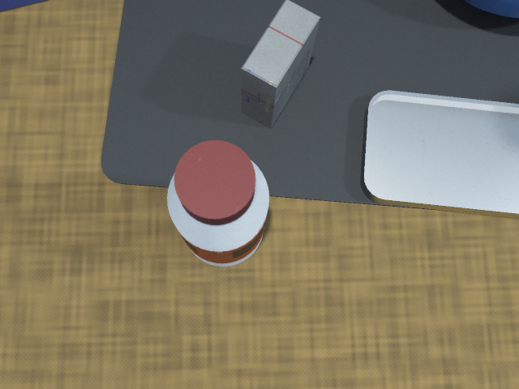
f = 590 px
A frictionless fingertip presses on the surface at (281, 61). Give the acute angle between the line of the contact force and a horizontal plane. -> 90°
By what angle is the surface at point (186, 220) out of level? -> 68°
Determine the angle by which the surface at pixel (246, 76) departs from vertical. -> 1°
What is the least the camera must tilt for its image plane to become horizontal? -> 13°
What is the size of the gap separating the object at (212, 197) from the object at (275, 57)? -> 3.9 cm
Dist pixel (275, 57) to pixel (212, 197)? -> 9.2 cm
